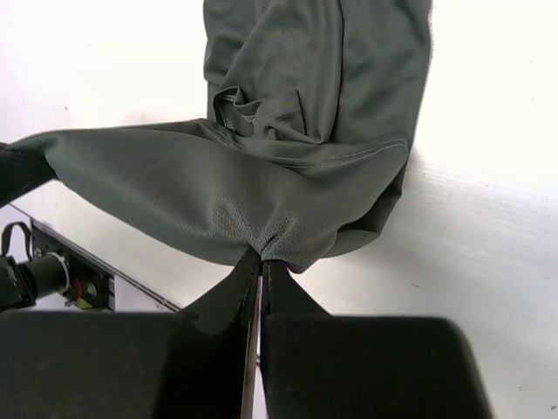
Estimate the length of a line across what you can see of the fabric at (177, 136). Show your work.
Actual size: about 25.2 cm
Edges: (31, 136), (412, 136)
Apparent size = 412 - 31 = 381 px
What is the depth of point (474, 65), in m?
0.23
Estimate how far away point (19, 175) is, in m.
0.19
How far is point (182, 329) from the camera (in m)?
0.04
